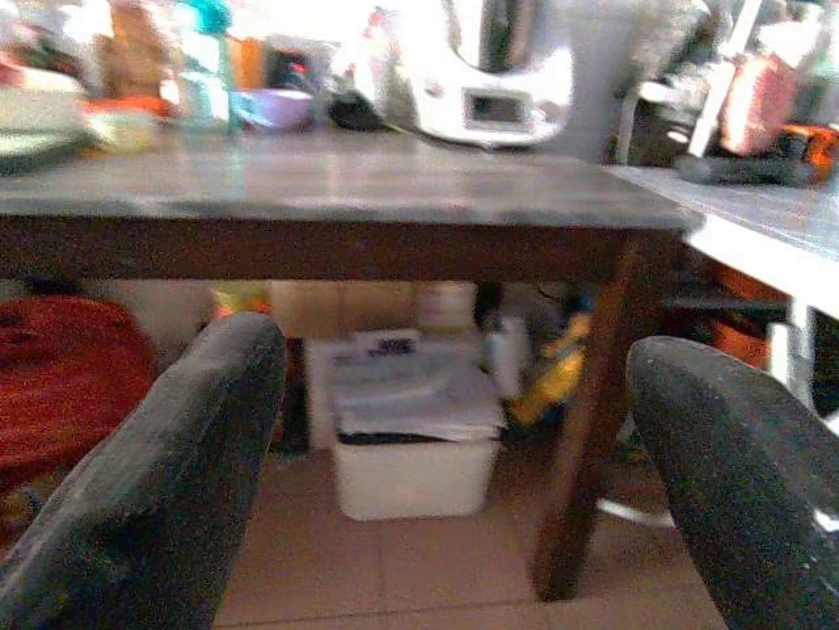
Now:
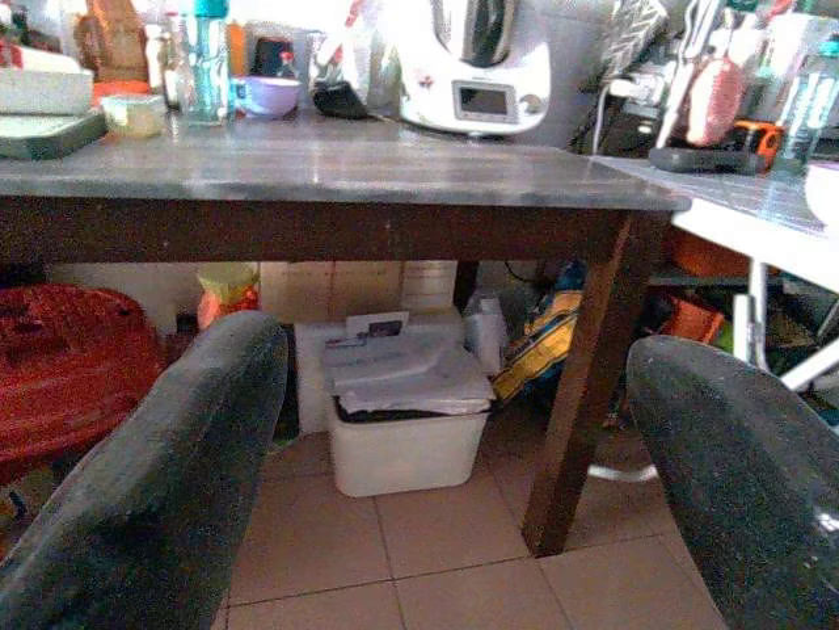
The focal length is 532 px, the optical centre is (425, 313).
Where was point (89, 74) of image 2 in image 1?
[84, 91]
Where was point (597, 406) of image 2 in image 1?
[606, 442]
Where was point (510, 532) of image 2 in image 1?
[518, 571]
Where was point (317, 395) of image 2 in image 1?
[326, 412]
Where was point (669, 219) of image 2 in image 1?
[680, 238]
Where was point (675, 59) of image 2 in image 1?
[717, 59]
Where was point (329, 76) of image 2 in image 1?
[342, 87]
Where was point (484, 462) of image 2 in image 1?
[498, 492]
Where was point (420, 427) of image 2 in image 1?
[424, 451]
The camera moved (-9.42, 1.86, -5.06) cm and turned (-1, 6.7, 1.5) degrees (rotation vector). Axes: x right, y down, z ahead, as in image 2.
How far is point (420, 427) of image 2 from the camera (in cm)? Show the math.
In image 1: (424, 451)
Lens distortion: small
Without the rotation = (424, 451) rotated by (1, -6.7, -1.5) degrees = (365, 443)
Parallax in x = 365 − 420 = -55 px
Pixels from centre = 365 − 425 = -60 px
Depth = (focal length × move right − pixels from centre × move ahead) ÷ parallax = (532 × (-9.42) − (-60) × (-5.06)) ÷ (-55) = (-5011.44 − 303.6) ÷ (-55) = -5315.04 ÷ (-55) = 96.6 cm
